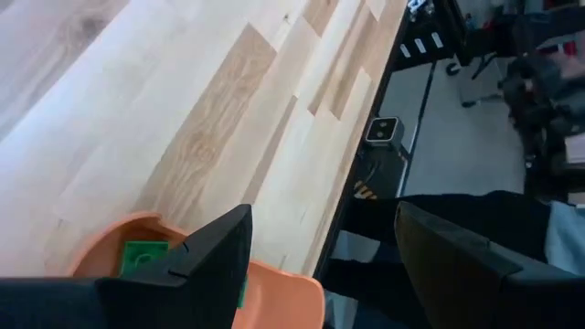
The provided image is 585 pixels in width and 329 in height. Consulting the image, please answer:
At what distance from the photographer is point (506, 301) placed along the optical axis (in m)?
0.057

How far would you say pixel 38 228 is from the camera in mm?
197

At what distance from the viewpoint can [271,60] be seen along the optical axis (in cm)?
33.7

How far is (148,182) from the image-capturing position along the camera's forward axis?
9.66 inches

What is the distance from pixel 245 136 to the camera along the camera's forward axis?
312 millimetres

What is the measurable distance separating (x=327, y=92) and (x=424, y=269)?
34.4 cm

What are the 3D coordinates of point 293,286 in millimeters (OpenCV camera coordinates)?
(-2, 113, 279)

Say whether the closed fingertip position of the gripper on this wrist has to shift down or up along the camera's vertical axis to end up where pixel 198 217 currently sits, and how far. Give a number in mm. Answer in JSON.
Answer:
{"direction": "down", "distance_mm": 28}

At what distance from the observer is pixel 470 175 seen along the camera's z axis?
3132mm

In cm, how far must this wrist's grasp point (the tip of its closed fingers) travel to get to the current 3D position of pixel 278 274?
18.6

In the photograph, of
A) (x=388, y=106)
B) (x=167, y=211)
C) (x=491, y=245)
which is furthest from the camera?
(x=388, y=106)

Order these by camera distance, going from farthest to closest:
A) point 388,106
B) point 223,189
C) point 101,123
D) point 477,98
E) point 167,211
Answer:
1. point 477,98
2. point 388,106
3. point 223,189
4. point 167,211
5. point 101,123

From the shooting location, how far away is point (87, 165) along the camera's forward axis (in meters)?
0.217

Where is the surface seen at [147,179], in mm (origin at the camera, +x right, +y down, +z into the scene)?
(-123, 10, 245)

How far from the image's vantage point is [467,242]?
0.073 metres

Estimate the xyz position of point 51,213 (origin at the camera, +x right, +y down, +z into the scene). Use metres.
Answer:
(-0.168, 0.032, 0.202)

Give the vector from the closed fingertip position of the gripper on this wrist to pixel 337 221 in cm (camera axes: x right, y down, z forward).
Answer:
(4.8, 5.6, 30.1)

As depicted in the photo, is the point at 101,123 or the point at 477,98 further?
the point at 477,98

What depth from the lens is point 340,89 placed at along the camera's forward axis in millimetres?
423

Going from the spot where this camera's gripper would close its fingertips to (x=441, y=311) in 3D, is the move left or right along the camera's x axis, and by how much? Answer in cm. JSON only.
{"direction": "right", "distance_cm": 2.9}

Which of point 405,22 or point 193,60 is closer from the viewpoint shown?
point 193,60

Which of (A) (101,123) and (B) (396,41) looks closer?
(A) (101,123)

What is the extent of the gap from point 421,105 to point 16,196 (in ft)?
8.563

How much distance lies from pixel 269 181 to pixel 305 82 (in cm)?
13.7

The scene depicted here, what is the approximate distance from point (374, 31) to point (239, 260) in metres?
0.494

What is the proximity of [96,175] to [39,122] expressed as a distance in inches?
1.90

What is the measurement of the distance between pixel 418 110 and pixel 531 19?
183.8 cm
